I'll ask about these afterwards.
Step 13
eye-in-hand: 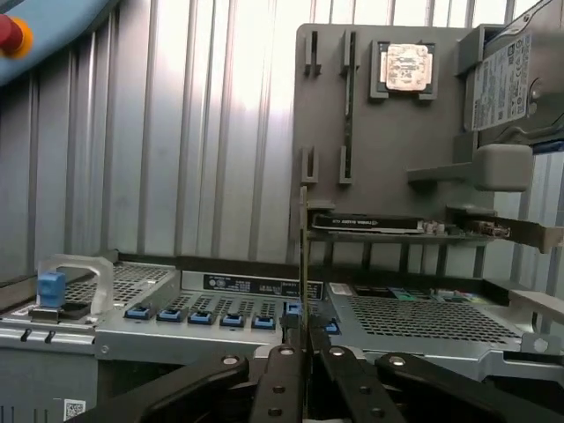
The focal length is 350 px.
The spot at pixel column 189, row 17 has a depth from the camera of 34.9 centimeters.
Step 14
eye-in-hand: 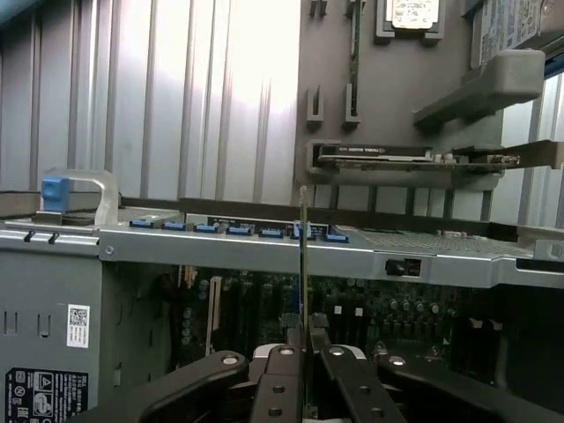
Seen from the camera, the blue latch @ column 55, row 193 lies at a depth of 20.1 centimeters.
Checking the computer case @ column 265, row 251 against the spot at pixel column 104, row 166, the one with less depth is the computer case @ column 265, row 251.
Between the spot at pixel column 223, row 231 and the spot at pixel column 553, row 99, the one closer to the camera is the spot at pixel column 223, row 231.
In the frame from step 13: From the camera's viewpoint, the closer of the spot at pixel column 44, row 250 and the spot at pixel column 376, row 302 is the spot at pixel column 376, row 302.
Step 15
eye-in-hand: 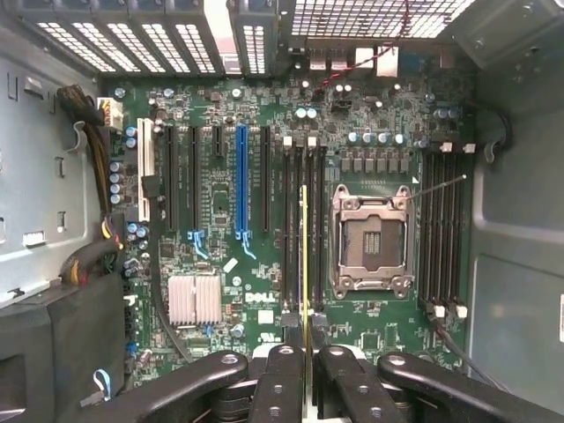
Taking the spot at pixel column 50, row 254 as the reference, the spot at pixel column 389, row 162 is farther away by 7.2 centimeters.
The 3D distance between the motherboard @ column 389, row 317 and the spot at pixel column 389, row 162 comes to 14.3 centimeters.
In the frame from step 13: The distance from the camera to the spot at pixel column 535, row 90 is 24.0 centimeters.
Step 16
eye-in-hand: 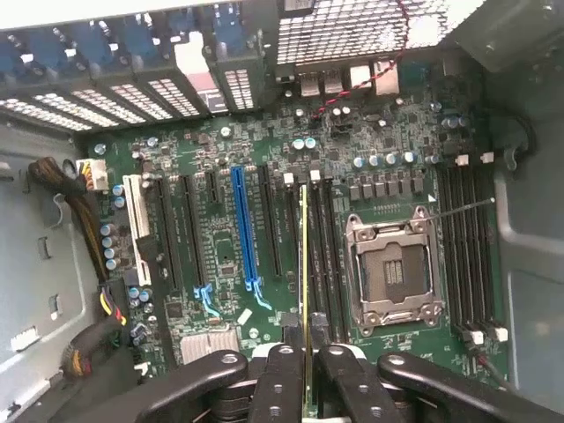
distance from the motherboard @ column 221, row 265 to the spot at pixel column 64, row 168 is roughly 13.9 centimeters
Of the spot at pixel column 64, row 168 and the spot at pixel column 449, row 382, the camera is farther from the spot at pixel column 64, row 168.
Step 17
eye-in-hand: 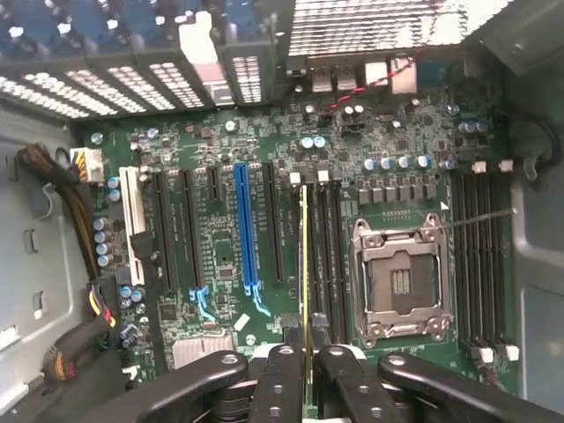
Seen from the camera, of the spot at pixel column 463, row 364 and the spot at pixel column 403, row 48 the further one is the spot at pixel column 463, row 364.
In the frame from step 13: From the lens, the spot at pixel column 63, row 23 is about 30.8 centimeters away.
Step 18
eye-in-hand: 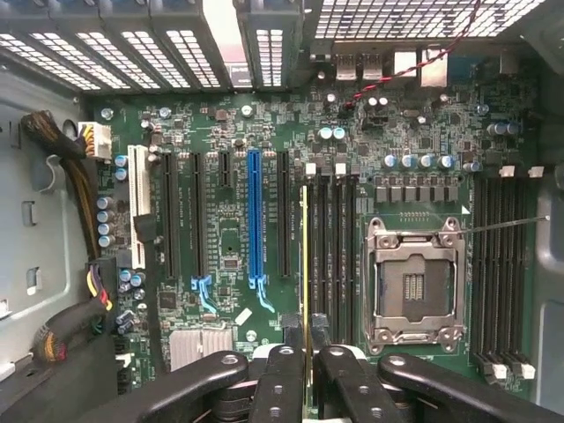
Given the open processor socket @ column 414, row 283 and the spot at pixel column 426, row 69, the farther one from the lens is the open processor socket @ column 414, row 283.
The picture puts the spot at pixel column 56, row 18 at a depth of 14.2 centimeters.
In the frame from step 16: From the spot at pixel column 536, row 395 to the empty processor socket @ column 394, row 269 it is 14.8 centimeters.
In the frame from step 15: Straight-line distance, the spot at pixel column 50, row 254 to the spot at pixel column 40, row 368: 7.7 centimeters.
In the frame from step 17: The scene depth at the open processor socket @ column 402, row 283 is 27.3 centimeters.
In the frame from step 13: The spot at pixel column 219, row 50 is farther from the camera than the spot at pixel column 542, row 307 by 7.9 centimeters.
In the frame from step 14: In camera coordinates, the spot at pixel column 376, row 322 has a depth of 35.3 centimeters.
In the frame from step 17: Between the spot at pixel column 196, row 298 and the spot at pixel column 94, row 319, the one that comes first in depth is the spot at pixel column 94, row 319.
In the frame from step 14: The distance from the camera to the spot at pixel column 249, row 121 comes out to 35.2 centimeters.
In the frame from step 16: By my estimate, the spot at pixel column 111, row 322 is 22.9 centimeters from the camera.
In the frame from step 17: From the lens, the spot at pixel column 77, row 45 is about 15.1 centimeters away.
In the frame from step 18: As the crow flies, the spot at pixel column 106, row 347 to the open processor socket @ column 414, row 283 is 22.1 centimeters.
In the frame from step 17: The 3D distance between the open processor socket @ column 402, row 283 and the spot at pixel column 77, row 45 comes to 25.7 centimeters.
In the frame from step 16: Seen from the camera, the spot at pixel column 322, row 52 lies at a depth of 22.8 centimeters.
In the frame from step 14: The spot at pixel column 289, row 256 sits 19.6 centimeters from the camera.
